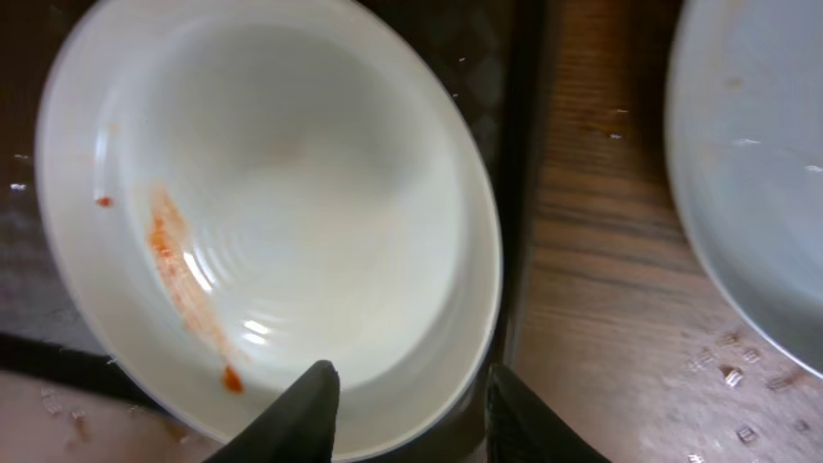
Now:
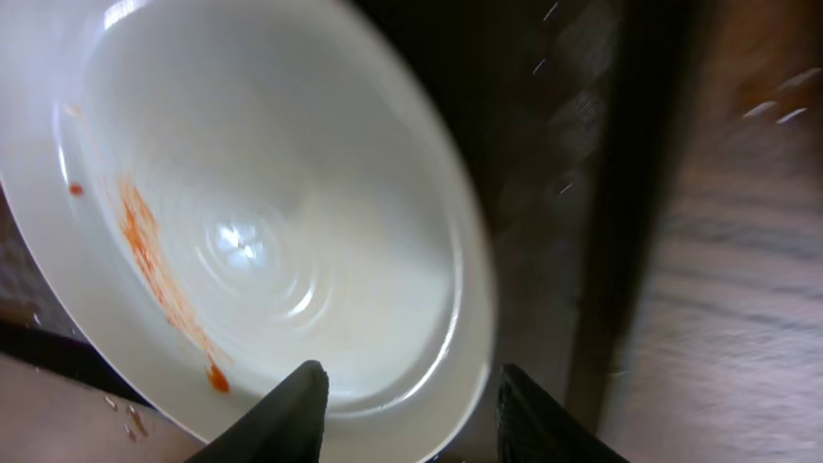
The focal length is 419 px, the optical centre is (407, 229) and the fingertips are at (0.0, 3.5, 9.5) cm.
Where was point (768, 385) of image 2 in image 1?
[620, 332]
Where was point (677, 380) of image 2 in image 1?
[561, 334]
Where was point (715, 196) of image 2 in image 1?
[567, 188]
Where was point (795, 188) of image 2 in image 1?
[619, 184]
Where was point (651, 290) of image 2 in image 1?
[531, 258]
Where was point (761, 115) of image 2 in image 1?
[593, 137]
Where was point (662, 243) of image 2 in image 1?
[535, 220]
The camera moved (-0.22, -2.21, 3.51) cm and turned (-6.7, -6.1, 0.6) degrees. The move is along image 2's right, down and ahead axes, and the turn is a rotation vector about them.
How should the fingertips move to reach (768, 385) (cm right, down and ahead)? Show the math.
In image 1: (620, 332)
Lens distortion: small
Corrected for the turn = (620, 332) rotated by (6.7, 6.1, -0.6) degrees = (675, 283)
Disparity in y = 283 - 385 = -102 px
Pixels from centre = 283 - 229 = 54 px
Depth = (focal length * move down - pixels from centre * move ahead) / disparity = (419 * (-2.21) - 54 * 3.51) / (-102) = (-925.99 - 189.54) / (-102) = -1115.53 / (-102) = 10.9 cm
Right of the camera = (x - centre x) * depth / focal length = (768 - 407) * 10.9 / 419 = 9.4 cm
Down from the camera = (y - centre y) * depth / focal length = (385 - 229) * 10.9 / 419 = 4.1 cm
From the fingertips = (right, down, depth) - fingertips = (9.4, 4.1, 10.9) - (0.0, 3.5, 9.5) = (9.4, 0.6, 1.4) cm
Between the fingers? no
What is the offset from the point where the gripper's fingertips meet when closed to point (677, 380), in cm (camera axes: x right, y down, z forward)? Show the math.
In image 1: (561, 334)
Lens distortion: small
Corrected for the turn = (561, 334) rotated by (6.7, 6.1, -0.6) degrees = (611, 285)
Disparity in y = 285 - 380 = -95 px
Pixels from centre = 285 - 229 = 56 px
Depth = (focal length * move down - pixels from centre * move ahead) / disparity = (419 * (-2.21) - 56 * 3.51) / (-95) = (-925.99 - 196.56) / (-95) = -1122.55 / (-95) = 11.8 cm
Right of the camera = (x - centre x) * depth / focal length = (677 - 407) * 11.8 / 419 = 7.6 cm
Down from the camera = (y - centre y) * depth / focal length = (380 - 229) * 11.8 / 419 = 4.3 cm
From the fingertips = (right, down, depth) - fingertips = (7.6, 4.3, 11.8) - (0.0, 3.5, 9.5) = (7.6, 0.8, 2.3) cm
Between the fingers? no
